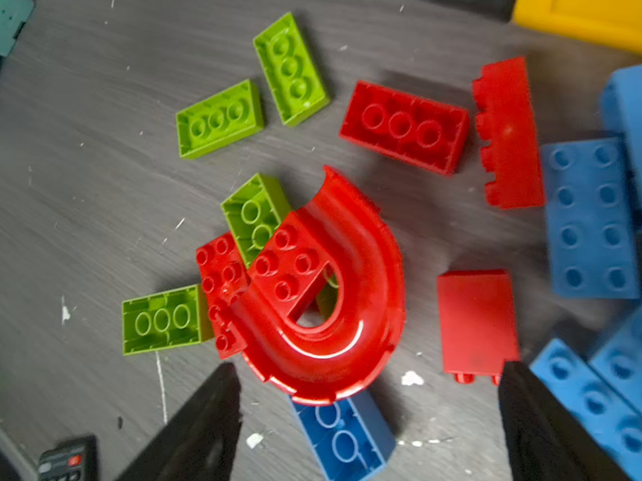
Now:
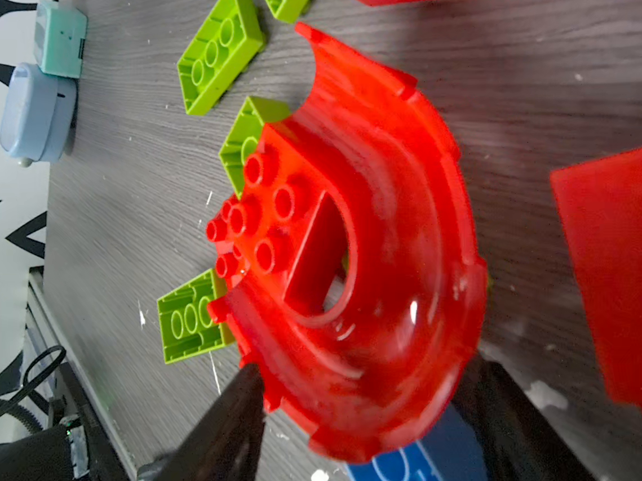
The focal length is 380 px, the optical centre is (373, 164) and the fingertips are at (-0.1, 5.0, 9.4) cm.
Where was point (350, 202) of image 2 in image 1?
[342, 270]
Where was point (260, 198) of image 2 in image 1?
[279, 255]
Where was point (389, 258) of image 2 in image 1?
[357, 302]
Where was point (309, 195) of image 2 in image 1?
[317, 262]
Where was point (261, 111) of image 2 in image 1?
[267, 187]
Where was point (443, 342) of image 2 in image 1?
[379, 346]
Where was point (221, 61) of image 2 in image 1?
[223, 128]
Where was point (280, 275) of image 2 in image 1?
[289, 303]
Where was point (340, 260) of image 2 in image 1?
[315, 297]
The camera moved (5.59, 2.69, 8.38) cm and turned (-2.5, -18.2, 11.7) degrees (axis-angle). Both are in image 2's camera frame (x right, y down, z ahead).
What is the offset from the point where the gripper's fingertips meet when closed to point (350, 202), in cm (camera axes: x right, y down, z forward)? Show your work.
Same point in image 1: (342, 270)
Lens distortion: small
Without the rotation = (342, 270) rotated by (2.5, 18.2, -11.7) degrees = (485, 247)
Parallax in x = 485 - 350 = 135 px
Pixels from centre = 485 - 373 = 112 px
Depth = (focal length * move right - pixels from centre * move ahead) / parallax = (380 * 5.59 - 112 * 8.38) / 135 = (2124.2 - 938.56) / 135 = 1185.64 / 135 = 8.8 cm
Right of the camera = (x - centre x) * depth / focal length = (350 - 373) * 8.8 / 380 = -0.5 cm
Down from the camera = (y - centre y) * depth / focal length = (202 - 164) * 8.8 / 380 = 0.9 cm
From the fingertips = (right, down, depth) - fingertips = (-0.5, 0.9, 8.8) - (-0.1, 5.0, 9.4) = (-0.4, -4.1, -0.6) cm
Is that point where the fingertips would close? no
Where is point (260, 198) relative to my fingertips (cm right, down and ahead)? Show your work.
Same point in image 1: (279, 255)
Lens distortion: small
Without the rotation = (279, 255) rotated by (2.5, 18.2, -11.7) degrees = (419, 241)
Parallax in x = 419 - 260 = 159 px
Pixels from centre = 419 - 373 = 46 px
Depth = (focal length * move right - pixels from centre * move ahead) / parallax = (380 * 5.59 - 46 * 8.38) / 159 = (2124.2 - 385.48) / 159 = 1738.72 / 159 = 10.9 cm
Right of the camera = (x - centre x) * depth / focal length = (260 - 373) * 10.9 / 380 = -3.2 cm
Down from the camera = (y - centre y) * depth / focal length = (198 - 164) * 10.9 / 380 = 1.0 cm
From the fingertips = (right, down, depth) - fingertips = (-3.2, 1.0, 10.9) - (-0.1, 5.0, 9.4) = (-3.1, -4.0, 1.5) cm
Is that point where the fingertips would close? no
